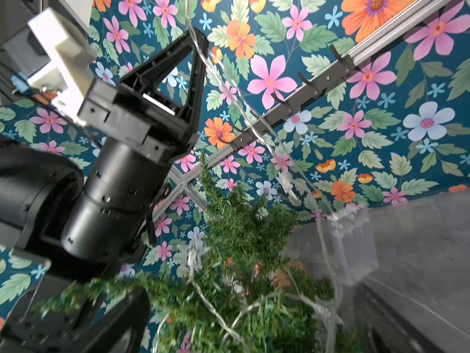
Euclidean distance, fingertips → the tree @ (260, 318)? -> The tree @ (260, 318) lies roughly 119 mm from the fingertips.
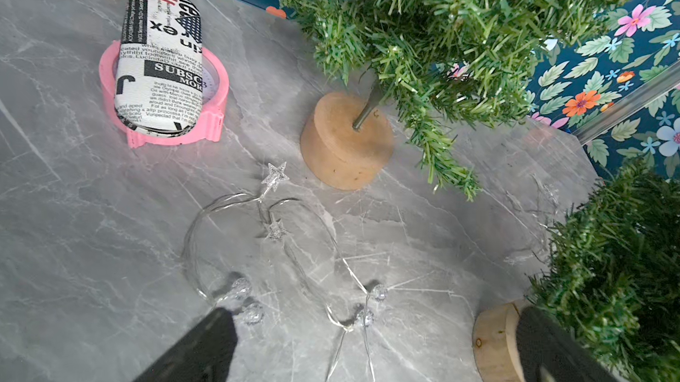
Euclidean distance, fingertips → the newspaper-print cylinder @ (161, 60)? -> The newspaper-print cylinder @ (161, 60) lies roughly 276 mm from the fingertips.
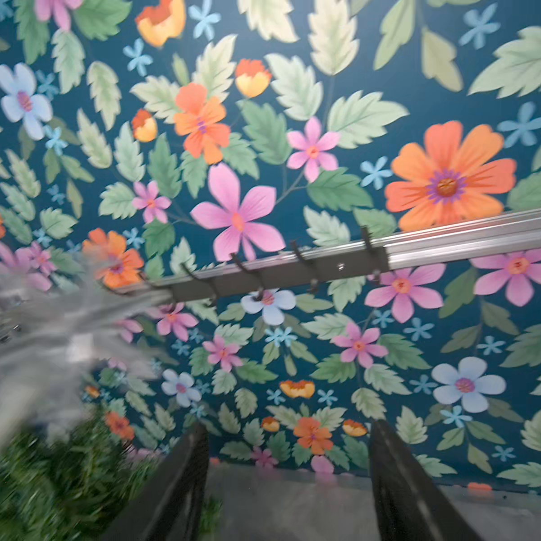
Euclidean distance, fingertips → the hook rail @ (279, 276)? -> The hook rail @ (279, 276) lies roughly 291 mm from the fingertips.
